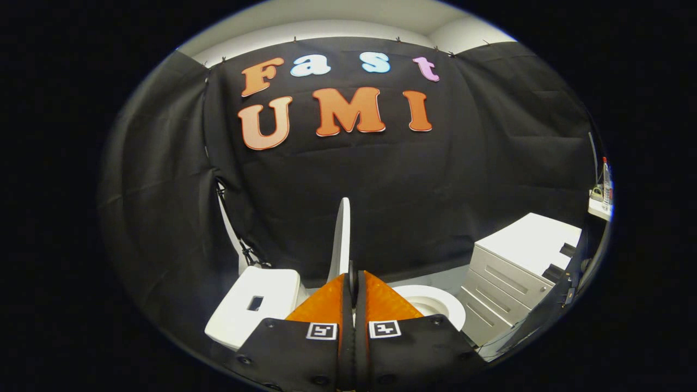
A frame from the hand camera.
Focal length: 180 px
From where this photo was taken, how far away is the open toilet bowl at (433, 302)? A rough figure will do. Reply in plain English.

The photo places the open toilet bowl at (433, 302) at a depth of 55 cm.

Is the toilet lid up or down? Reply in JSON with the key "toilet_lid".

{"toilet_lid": "up"}

Of the two, the spot at pixel (214, 228) and the spot at pixel (408, 258), which one is farther back? Reply in plain English.

Of the spot at pixel (214, 228) and the spot at pixel (408, 258), the one with the larger depth is the spot at pixel (408, 258).

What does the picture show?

A fisheye view past an orange-tipped gripper shows a toilet, a white stool and a drawer unit in front of black curtains with colourful letters on them.

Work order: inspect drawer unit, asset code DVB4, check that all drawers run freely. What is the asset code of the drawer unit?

DVB4

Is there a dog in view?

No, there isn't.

Determine whether the spot at pixel (374, 227) is positioned at a distance of less than 200 cm from the camera. True or false?

True

